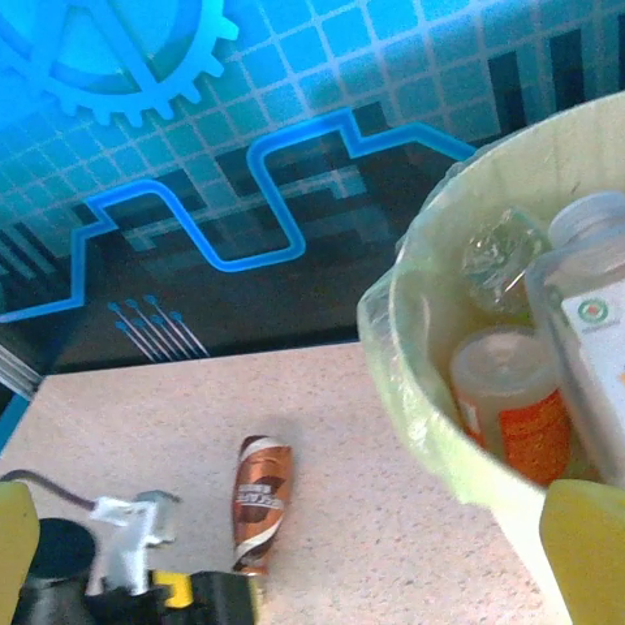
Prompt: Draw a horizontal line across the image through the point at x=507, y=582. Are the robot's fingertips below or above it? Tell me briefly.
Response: The robot's fingertips appear above the point at x=507, y=582 in the image.

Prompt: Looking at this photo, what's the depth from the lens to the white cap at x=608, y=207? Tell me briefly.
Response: 0.241 meters.

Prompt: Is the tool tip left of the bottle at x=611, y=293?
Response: Yes.

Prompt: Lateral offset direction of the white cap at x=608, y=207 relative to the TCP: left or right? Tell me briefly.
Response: My answer: right.

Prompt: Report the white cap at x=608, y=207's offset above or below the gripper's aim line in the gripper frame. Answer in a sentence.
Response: Go 0.013 meters up.

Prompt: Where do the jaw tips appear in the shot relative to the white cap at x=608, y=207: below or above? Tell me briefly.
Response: In the shot, the jaw tips are below the white cap at x=608, y=207.

